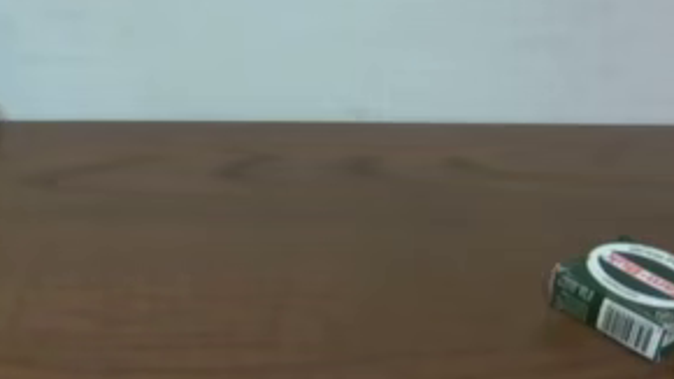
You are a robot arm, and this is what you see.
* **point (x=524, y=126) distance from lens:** 64.8 centimeters.
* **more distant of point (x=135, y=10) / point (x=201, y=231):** Point (x=135, y=10).
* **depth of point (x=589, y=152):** 60.9 centimeters.
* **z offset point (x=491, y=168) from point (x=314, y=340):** 19.3 centimeters.
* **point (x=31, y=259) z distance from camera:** 41.6 centimeters.
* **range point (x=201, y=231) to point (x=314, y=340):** 12.0 centimeters.
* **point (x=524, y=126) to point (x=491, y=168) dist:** 9.3 centimeters.
